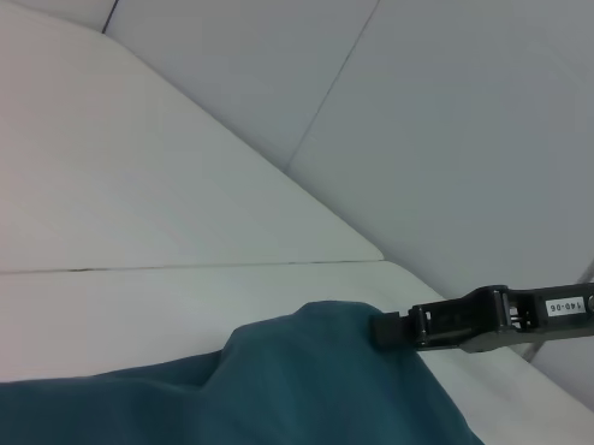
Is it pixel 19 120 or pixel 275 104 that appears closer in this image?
pixel 19 120

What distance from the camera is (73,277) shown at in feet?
1.496

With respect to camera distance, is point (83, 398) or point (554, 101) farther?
point (554, 101)

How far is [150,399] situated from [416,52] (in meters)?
0.624

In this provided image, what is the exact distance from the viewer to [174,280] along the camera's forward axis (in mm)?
521

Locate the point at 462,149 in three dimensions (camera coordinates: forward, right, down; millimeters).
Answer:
(839, 189, -83)

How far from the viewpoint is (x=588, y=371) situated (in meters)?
0.772

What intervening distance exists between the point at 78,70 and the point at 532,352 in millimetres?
609

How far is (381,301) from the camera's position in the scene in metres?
0.707

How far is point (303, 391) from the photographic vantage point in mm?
413

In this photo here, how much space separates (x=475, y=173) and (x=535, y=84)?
0.376 feet

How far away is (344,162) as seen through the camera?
0.919m

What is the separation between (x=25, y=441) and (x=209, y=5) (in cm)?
81.9

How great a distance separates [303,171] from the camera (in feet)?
3.118

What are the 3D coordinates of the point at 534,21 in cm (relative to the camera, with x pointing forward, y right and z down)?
(79.7, 25.6, -21.8)

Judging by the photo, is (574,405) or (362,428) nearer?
(362,428)

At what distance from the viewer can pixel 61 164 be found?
0.602 metres

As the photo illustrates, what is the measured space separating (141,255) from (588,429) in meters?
0.450

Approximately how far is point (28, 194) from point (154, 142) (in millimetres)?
267

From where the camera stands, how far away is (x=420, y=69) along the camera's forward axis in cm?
86.6

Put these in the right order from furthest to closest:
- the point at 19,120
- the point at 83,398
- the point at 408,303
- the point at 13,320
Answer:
the point at 408,303 → the point at 19,120 → the point at 13,320 → the point at 83,398

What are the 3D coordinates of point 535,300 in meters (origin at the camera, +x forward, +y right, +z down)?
(0.466, 0.152, 0.050)

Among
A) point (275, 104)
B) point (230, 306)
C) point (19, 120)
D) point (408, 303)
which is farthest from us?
point (275, 104)
